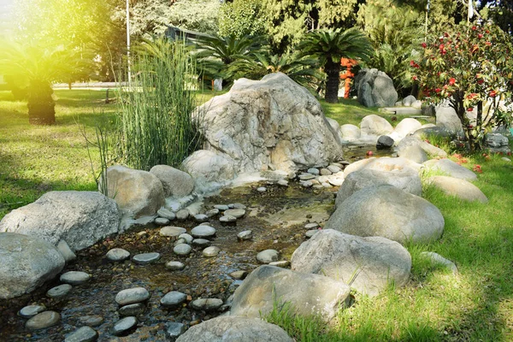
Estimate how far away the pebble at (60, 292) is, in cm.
298.0
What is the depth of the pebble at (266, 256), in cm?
348.8
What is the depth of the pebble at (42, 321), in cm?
262.7
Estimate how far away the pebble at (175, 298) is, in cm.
282.6
